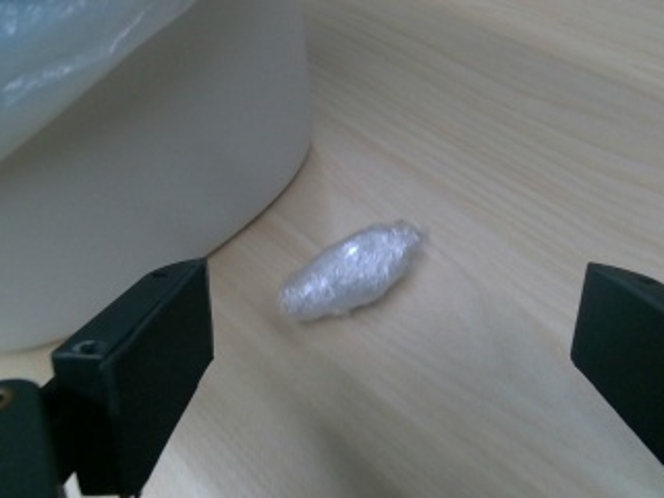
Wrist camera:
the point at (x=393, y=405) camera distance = 5.9 inches
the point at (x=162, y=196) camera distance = 6.0 inches
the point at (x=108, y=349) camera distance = 2.4 inches
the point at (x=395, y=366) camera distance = 6.2 inches
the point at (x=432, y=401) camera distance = 5.9 inches
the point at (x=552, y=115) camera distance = 8.6 inches
